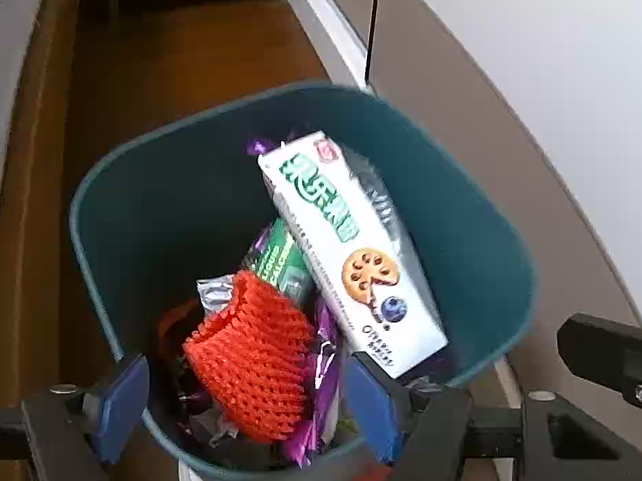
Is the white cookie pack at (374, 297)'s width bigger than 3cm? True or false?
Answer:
True
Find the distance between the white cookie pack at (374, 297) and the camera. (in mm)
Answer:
317mm
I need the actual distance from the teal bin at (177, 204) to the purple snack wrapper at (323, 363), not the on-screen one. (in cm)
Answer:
15.2cm
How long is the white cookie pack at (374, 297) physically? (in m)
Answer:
0.167m
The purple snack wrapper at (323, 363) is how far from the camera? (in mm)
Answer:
329mm
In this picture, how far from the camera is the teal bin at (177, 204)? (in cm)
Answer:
37.1cm
